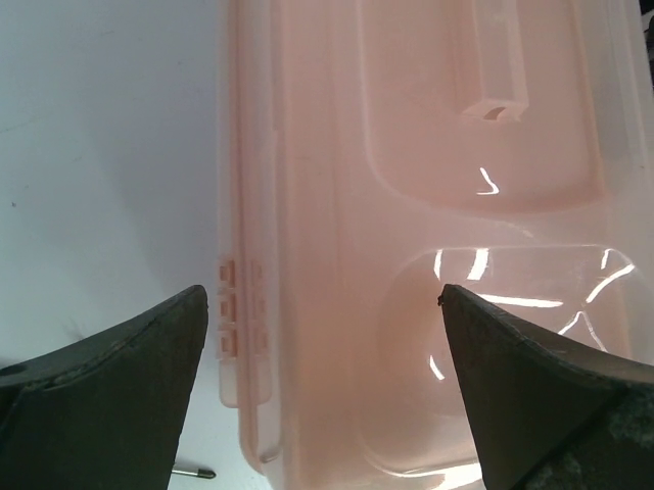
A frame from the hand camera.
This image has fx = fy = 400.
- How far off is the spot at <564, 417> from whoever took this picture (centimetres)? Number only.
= 7.3
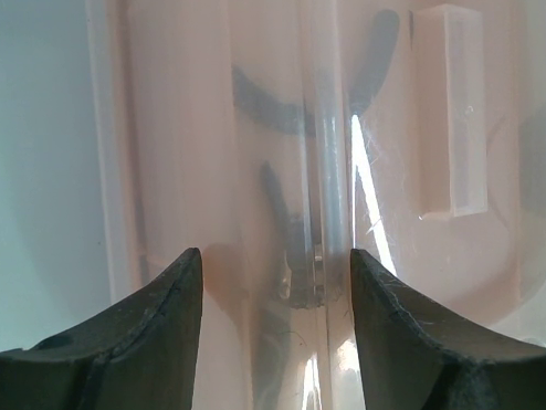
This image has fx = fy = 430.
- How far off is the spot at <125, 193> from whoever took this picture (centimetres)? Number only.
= 30.2
